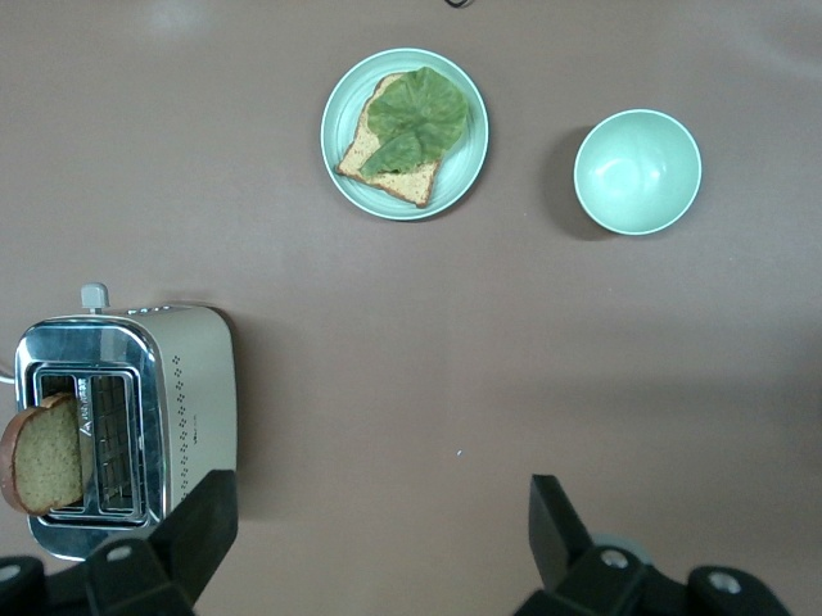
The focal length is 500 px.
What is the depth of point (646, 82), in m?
0.581
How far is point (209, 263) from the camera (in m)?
0.643
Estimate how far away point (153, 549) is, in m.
0.113
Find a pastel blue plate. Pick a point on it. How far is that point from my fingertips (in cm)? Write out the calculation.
Where the fingertips would meet: pixel (383, 501), depth: about 16.4 cm
Pastel blue plate: pixel (460, 167), depth: about 59.6 cm
Forward = object depth - fingertip depth = 59.6 - 16.4 = 43.2 cm
Right of the fingertips: about 6.5 cm
Down from the fingertips: about -23.8 cm
Distance = sqrt(forward^2 + right^2 + down^2) = sqrt(43.2^2 + 6.5^2 + (-23.8)^2) = 49.7 cm
